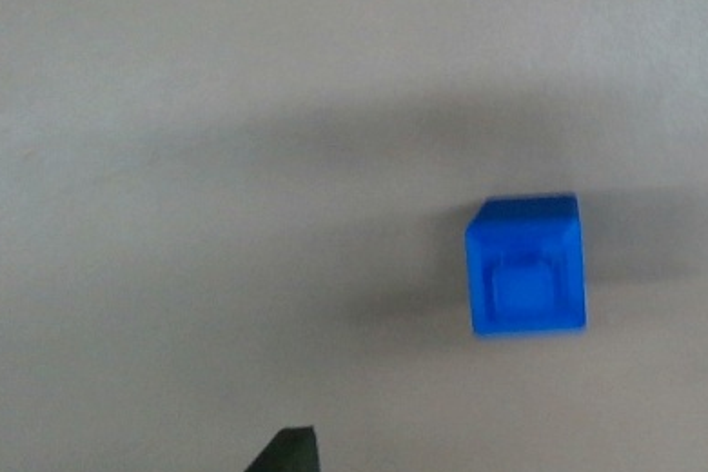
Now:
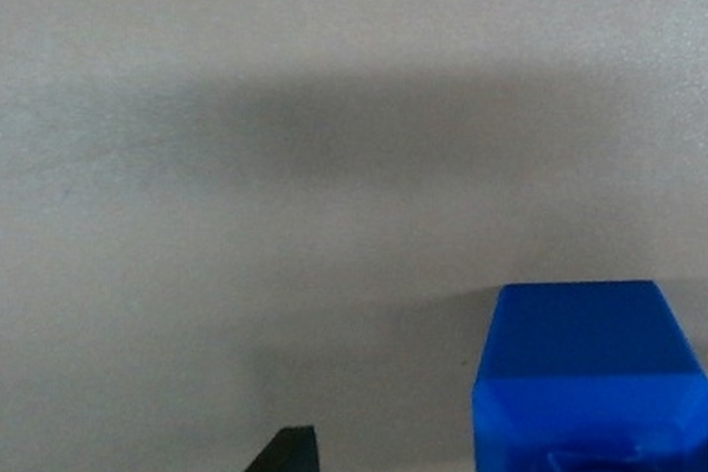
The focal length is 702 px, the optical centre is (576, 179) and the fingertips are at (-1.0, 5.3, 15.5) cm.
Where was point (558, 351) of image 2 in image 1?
[509, 214]
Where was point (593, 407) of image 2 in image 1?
[523, 232]
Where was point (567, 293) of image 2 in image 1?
[522, 199]
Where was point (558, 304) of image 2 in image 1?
[515, 203]
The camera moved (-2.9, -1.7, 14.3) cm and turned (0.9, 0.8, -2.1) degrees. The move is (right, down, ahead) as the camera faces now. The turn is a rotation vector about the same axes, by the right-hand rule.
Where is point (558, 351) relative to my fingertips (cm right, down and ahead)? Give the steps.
In image 1: (509, 214)
Lens distortion: small
Corrected for the turn = (509, 214) rotated by (-0.9, -0.8, 2.1) degrees = (498, 222)
Shift in y = 222 - 351 = -129 px
Pixels from centre = 222 - 179 = 43 px
Depth = (focal length × move down - pixels from centre × move ahead) / shift = (702 × (-1.7) - 43 × 14.3) / (-129) = (-1193.4 - 614.9) / (-129) = -1808.3 / (-129) = 14.0 cm
Right of the camera = (x - centre x) × depth / focal length = (558 - 576) × 14.0 / 702 = -0.4 cm
Down from the camera = (y - centre y) × depth / focal length = (351 - 179) × 14.0 / 702 = 3.4 cm
From the fingertips = (right, down, depth) - fingertips = (-0.4, 3.4, 14.0) - (-1.0, 5.3, 15.5) = (0.6, -1.9, -1.5) cm
Between the fingers? no
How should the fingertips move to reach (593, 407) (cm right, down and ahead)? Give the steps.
In image 1: (523, 232)
Lens distortion: small
Corrected for the turn = (523, 232) rotated by (-0.9, -0.8, 2.1) degrees = (511, 241)
Shift in y = 241 - 407 = -166 px
Pixels from centre = 241 - 179 = 62 px
Depth = (focal length × move down - pixels from centre × move ahead) / shift = (702 × (-1.7) - 62 × 14.3) / (-166) = (-1193.4 - 886.6) / (-166) = -2080 / (-166) = 12.5 cm
Right of the camera = (x - centre x) × depth / focal length = (593 - 576) × 12.5 / 702 = 0.3 cm
Down from the camera = (y - centre y) × depth / focal length = (407 - 179) × 12.5 / 702 = 4.1 cm
From the fingertips = (right, down, depth) - fingertips = (0.3, 4.1, 12.5) - (-1.0, 5.3, 15.5) = (1.3, -1.2, -3.0) cm
Between the fingers? maybe
